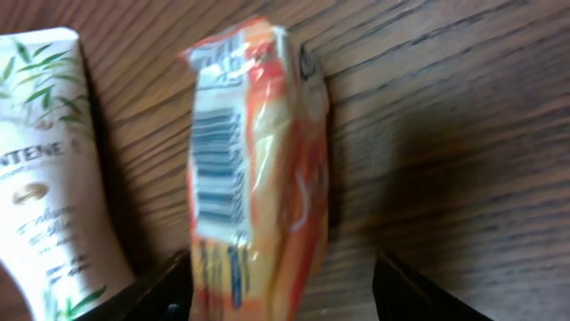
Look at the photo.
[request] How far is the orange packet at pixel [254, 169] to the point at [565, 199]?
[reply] 89 mm
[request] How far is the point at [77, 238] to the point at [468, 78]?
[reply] 154 mm
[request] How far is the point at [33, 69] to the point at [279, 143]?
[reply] 143 mm
